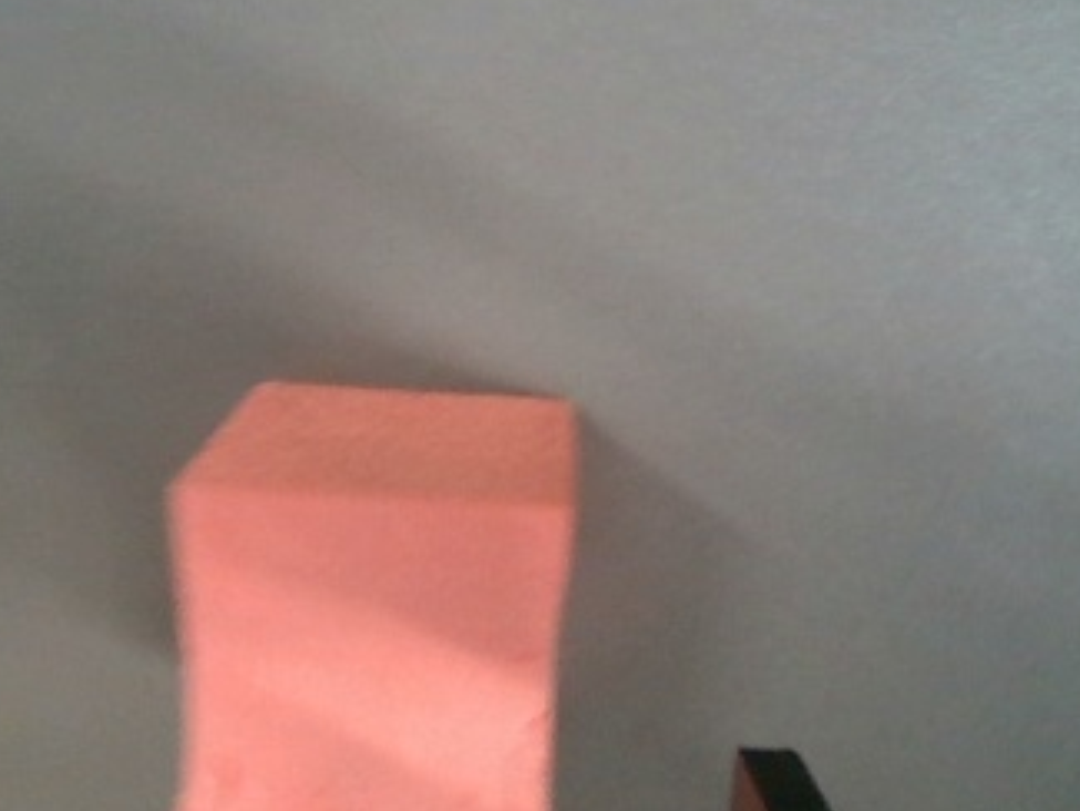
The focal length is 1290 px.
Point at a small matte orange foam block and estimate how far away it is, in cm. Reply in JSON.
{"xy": [370, 536], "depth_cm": 18.9}
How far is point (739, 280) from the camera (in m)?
0.23
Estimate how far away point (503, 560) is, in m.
0.19
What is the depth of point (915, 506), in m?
0.23
